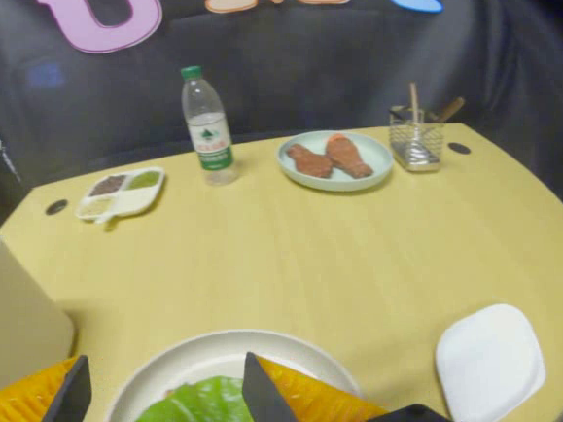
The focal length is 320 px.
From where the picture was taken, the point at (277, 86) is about 741 millimeters away.
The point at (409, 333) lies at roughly 284 millimeters from the camera.
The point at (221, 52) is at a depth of 669 millimeters.
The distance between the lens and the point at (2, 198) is 642 millimeters.
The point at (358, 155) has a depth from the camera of 583 millimeters.
